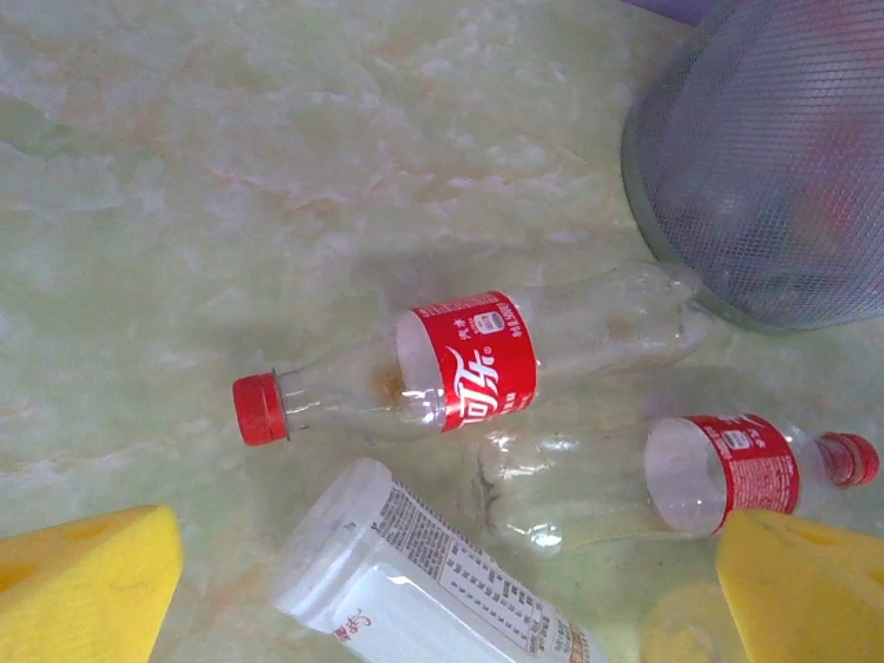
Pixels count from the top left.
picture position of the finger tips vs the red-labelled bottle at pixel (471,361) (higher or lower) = lower
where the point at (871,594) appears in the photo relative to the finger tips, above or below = below
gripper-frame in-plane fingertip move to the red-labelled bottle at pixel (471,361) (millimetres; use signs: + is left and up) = -9, -53
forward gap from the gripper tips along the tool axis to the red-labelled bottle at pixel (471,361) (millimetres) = 130
